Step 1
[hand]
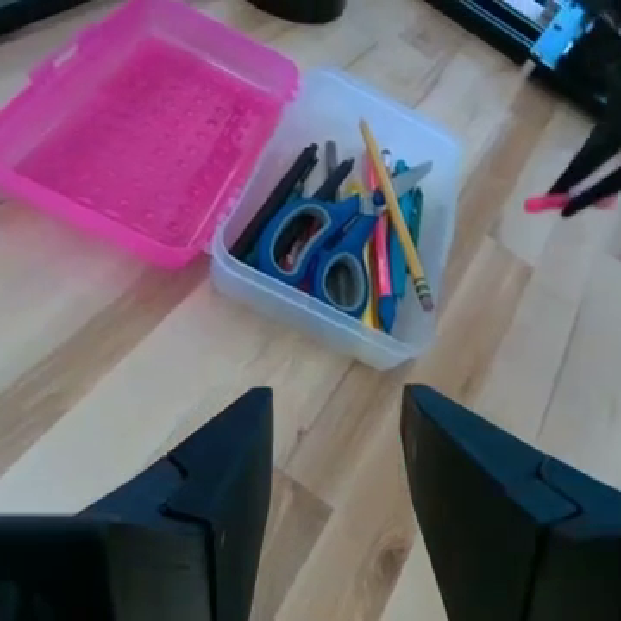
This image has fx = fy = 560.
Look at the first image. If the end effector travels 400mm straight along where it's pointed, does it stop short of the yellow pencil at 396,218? no
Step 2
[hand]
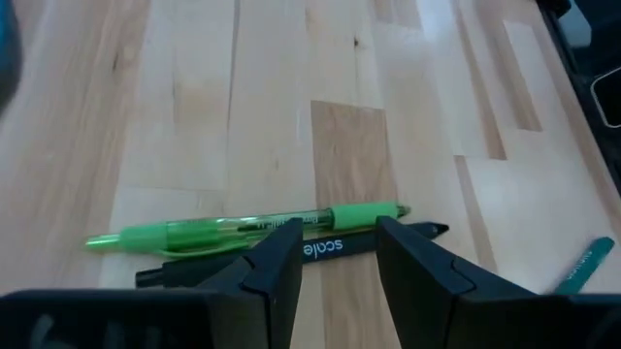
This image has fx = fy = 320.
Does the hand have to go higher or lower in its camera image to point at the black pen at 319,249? down
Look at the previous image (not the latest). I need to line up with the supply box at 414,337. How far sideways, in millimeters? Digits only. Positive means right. 60
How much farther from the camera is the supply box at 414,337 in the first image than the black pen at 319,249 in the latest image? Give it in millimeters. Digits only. 178
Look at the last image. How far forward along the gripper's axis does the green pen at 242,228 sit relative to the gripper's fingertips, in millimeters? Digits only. 24
